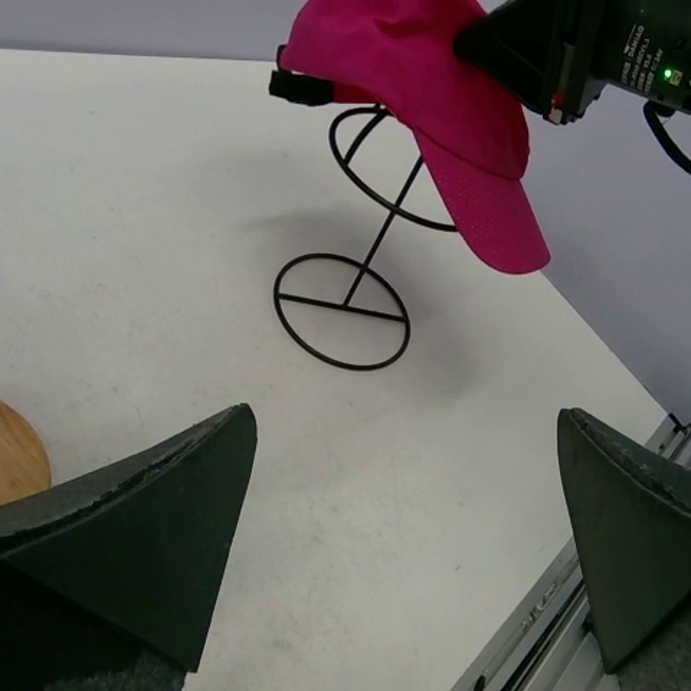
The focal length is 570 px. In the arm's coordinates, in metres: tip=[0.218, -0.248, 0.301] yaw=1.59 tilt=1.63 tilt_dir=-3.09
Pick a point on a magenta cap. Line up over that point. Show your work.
Magenta cap: at (431, 85)
Spot straight below the gripper: (189, 662)
Offset right in the image ≈ 0.013 m
Offset up in the image ≈ 0.278 m
Image right, in the arm's axes = (cos(yaw), sin(yaw)) = (cos(1.59), sin(1.59)) = (-0.019, 1.000)
Image up, in the arm's axes = (-sin(yaw), cos(yaw)) = (-1.000, -0.019)
Move = offset right × image right + offset up × image up = 0.013 × (-0.019, 1.000) + 0.278 × (-1.000, -0.019) = (-0.278, 0.008) m
New position = tip + move = (0.218, -0.248) + (-0.278, 0.008) = (-0.060, -0.240) m
Length of the move = √((-0.278)² + 0.008²) = 0.278 m
Lined up already (within 0.02 m)? 0.278 ≥ 0.02, so no
